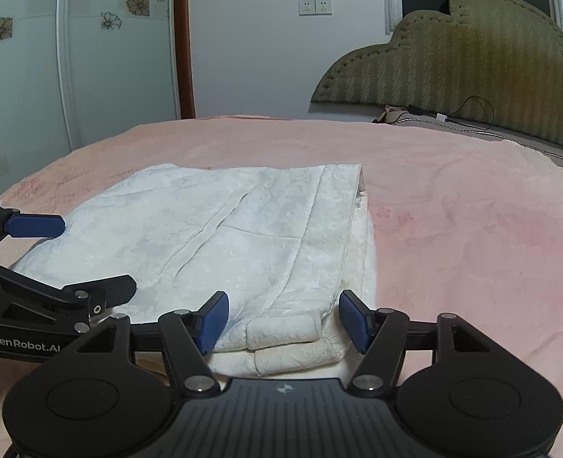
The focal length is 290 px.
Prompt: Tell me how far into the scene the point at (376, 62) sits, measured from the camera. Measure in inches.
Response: The depth is 47.0 in.

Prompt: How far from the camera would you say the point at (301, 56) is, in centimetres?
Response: Maybe 131.8 cm.

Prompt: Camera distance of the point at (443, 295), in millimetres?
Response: Estimated at 179 mm.

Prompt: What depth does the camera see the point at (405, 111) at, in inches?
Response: Around 44.2 in.

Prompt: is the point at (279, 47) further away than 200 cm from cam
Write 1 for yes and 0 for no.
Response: 0

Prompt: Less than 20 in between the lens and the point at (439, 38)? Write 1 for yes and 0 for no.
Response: 0

